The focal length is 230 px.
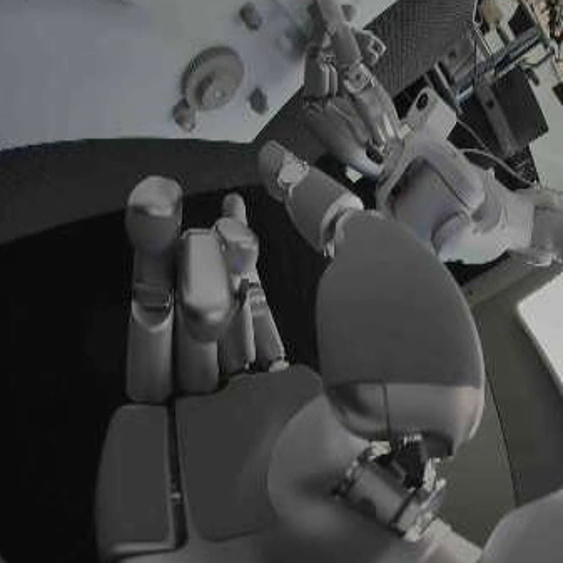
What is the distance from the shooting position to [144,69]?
121 mm

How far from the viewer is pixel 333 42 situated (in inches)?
5.70

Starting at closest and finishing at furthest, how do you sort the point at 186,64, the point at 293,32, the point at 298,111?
the point at 186,64
the point at 293,32
the point at 298,111

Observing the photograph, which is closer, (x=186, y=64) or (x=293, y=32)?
(x=186, y=64)

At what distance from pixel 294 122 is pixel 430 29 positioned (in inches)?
12.10

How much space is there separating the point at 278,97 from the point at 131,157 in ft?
0.659

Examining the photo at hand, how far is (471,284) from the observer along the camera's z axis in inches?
82.03

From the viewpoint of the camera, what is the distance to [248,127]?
29.7 centimetres

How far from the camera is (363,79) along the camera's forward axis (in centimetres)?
14.7

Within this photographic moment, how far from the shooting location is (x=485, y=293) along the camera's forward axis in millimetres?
1875

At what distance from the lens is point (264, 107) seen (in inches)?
8.98

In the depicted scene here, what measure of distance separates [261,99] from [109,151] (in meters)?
0.174

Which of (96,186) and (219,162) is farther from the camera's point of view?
(219,162)

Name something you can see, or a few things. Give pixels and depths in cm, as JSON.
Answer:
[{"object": "gear", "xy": [214, 81], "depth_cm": 15.5}]

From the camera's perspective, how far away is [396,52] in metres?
0.290

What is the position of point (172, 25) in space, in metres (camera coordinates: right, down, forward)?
(-0.079, -0.139, 0.104)

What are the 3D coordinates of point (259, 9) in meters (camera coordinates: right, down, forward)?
(-0.020, -0.175, 0.127)

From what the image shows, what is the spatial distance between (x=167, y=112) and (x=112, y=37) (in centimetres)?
9.5
